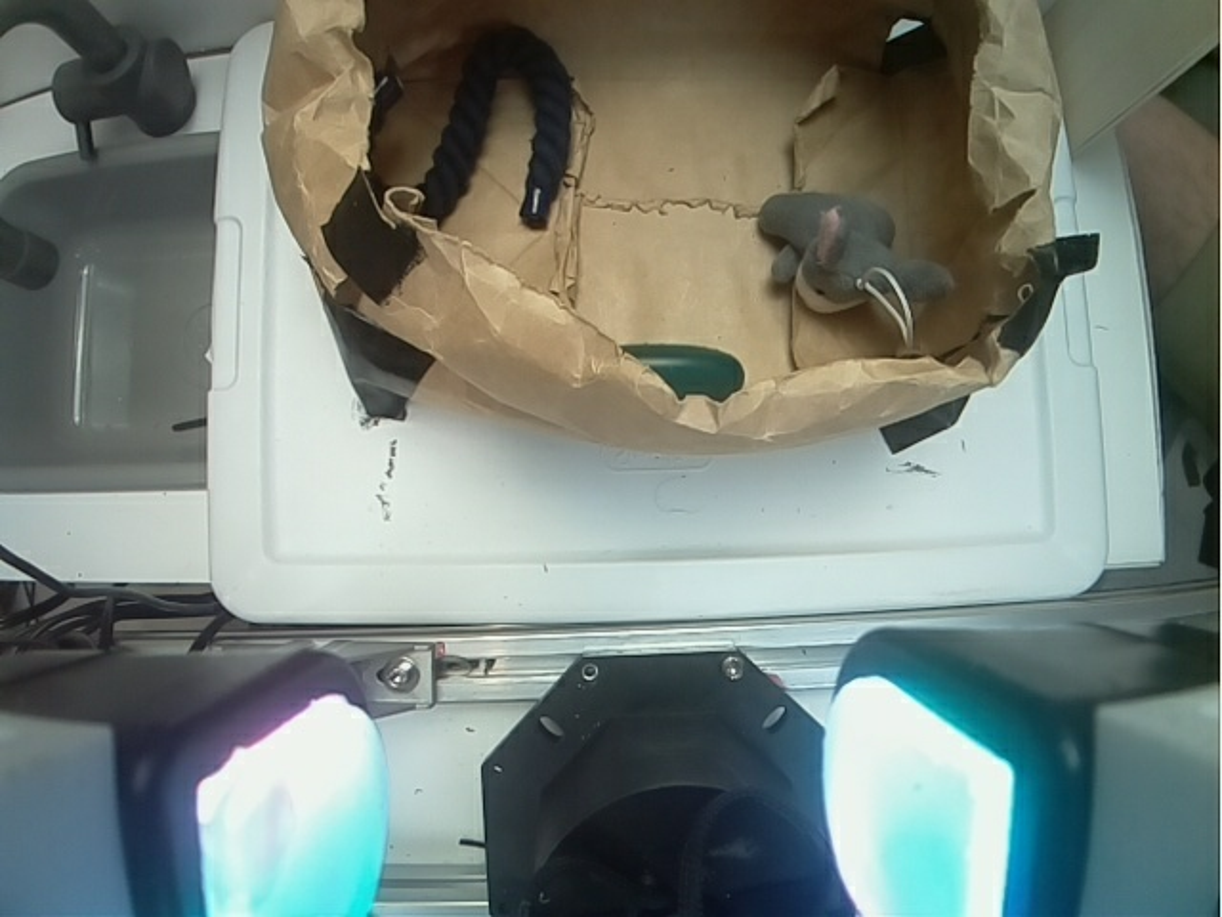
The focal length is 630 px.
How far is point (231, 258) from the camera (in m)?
0.288
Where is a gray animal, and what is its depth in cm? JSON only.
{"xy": [837, 237], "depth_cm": 22.3}
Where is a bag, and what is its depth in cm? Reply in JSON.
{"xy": [715, 106], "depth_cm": 28.9}
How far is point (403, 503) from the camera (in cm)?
27.9
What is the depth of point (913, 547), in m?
0.276
